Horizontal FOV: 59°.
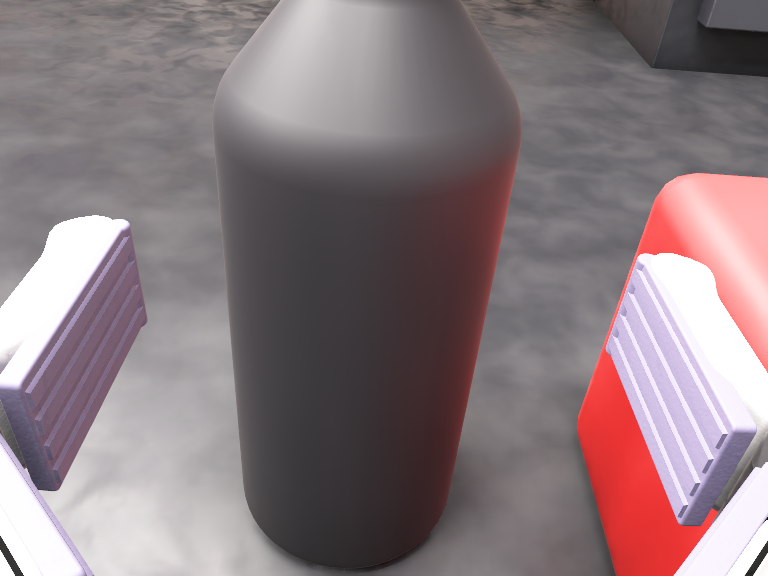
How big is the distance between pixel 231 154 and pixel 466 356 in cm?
8.8

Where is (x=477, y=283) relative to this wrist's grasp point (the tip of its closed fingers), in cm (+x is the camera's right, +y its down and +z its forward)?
(2.5, -0.1, 4.3)

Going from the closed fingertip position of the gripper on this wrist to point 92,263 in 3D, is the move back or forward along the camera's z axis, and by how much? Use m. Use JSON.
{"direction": "back", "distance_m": 0.021}

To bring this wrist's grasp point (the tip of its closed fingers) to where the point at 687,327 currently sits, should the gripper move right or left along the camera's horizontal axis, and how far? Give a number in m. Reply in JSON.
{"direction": "right", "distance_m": 0.051}

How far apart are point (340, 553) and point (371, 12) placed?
0.17 m

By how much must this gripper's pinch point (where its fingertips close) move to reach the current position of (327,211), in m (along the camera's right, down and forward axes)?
(-0.012, -0.016, 0.014)

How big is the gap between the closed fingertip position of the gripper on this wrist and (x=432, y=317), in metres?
0.04

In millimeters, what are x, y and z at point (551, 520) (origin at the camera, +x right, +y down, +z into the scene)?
(64, 90, 262)

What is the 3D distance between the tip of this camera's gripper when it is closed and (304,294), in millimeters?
35

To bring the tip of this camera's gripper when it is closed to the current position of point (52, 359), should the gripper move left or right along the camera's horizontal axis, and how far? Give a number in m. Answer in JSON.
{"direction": "left", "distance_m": 0.048}

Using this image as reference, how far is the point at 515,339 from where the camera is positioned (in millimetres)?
346

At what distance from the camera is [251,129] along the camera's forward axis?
151 mm

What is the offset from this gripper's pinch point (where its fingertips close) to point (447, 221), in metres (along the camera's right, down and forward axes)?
(0.015, -0.015, 0.020)

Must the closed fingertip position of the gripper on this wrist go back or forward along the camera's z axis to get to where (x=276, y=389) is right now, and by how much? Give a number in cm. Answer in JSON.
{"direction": "forward", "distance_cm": 5.5}

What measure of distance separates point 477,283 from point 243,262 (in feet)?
0.20

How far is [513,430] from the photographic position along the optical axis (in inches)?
11.71

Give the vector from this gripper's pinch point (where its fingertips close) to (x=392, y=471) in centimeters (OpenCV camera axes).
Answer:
(0.3, 5.6, 7.1)

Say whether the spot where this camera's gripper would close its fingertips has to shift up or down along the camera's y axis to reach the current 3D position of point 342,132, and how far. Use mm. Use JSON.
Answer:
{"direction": "up", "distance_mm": 32}

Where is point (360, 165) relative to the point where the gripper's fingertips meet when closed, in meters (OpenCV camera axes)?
(-0.005, -0.025, 0.008)

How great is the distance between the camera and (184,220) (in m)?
0.41
